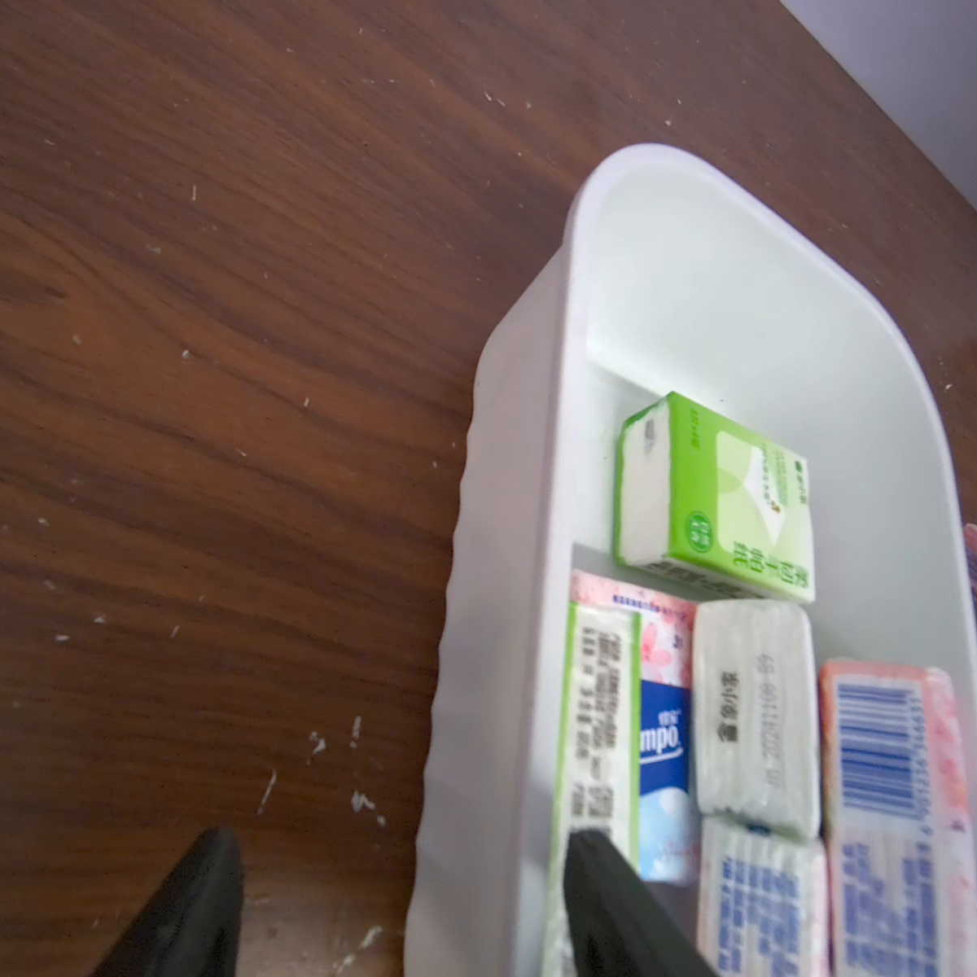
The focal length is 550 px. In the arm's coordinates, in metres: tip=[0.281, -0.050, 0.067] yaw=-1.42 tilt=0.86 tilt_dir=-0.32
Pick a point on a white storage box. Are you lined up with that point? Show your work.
White storage box: at (734, 279)
Spot straight below the gripper: (323, 794)
Error right in the image ≈ 0.108 m
Error up in the image ≈ 0.140 m
Image right, in the arm's axes = (cos(yaw), sin(yaw)) = (cos(-1.42), sin(-1.42)) = (0.150, -0.989)
Image up, in the arm's axes = (-sin(yaw), cos(yaw)) = (0.989, 0.150)
Move = error right · image right + error up · image up = 0.108 · (0.150, -0.989) + 0.140 · (0.989, 0.150) = (0.155, -0.086) m
New position = tip + move = (0.281, -0.050) + (0.155, -0.086) = (0.436, -0.136) m
Length of the move = √(0.155² + (-0.086)²) = 0.177 m
Lined up (within 0.02 m)? 0.177 ≥ 0.02, so no
